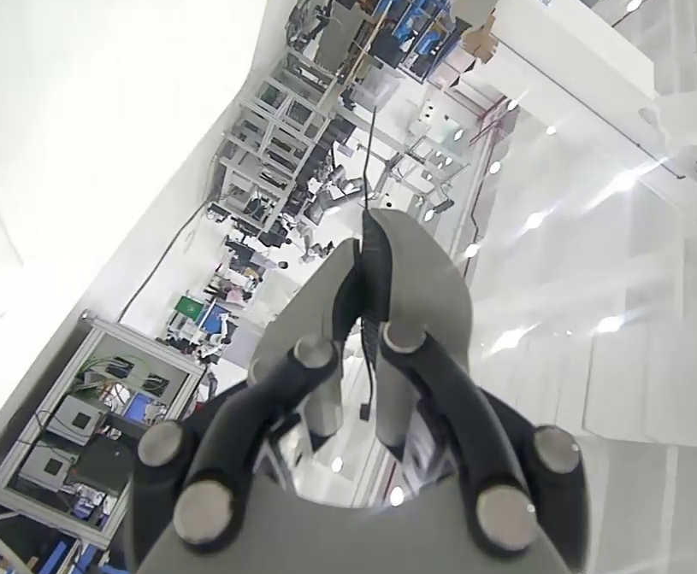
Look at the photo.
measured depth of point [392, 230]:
0.113 meters
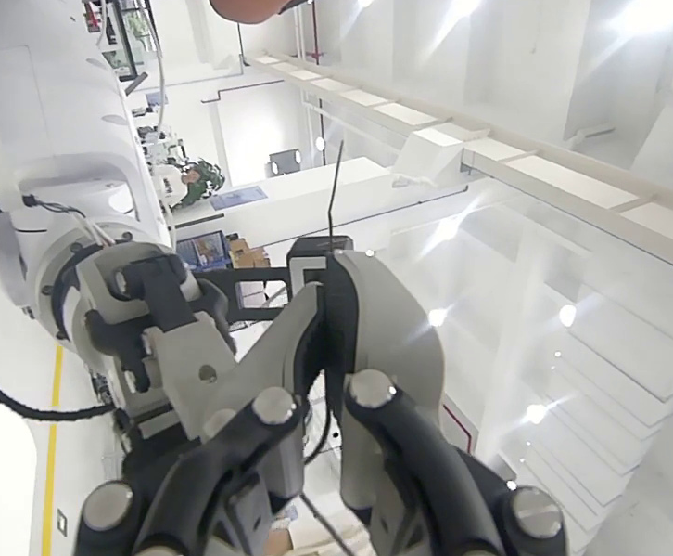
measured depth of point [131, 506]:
0.072 meters
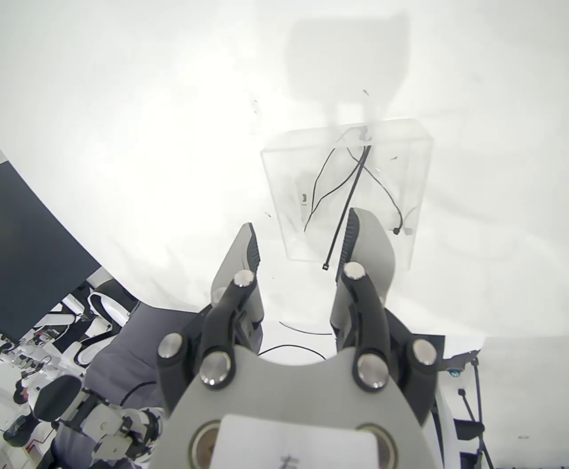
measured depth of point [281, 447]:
0.044 meters
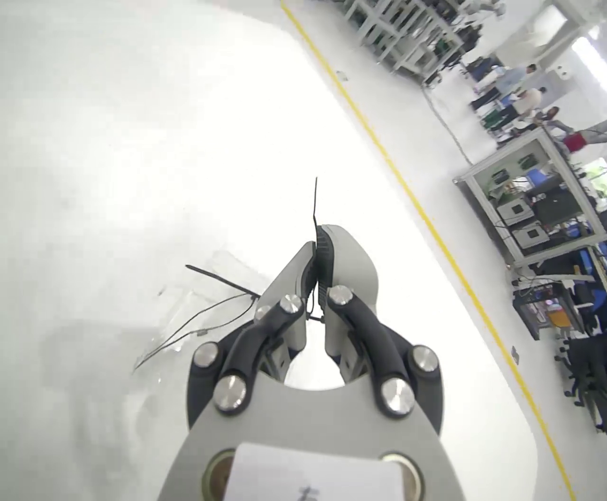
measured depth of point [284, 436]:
0.050 meters
